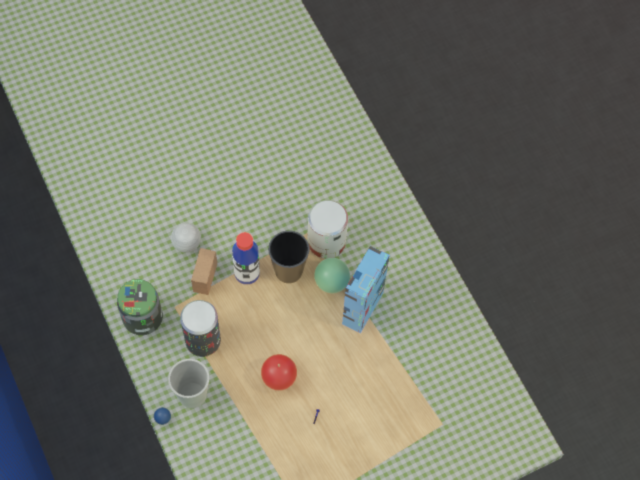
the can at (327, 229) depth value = 2.28 m.
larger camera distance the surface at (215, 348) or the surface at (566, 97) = The surface at (566, 97).
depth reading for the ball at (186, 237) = 2.32 m.
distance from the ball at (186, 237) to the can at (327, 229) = 0.27 m.
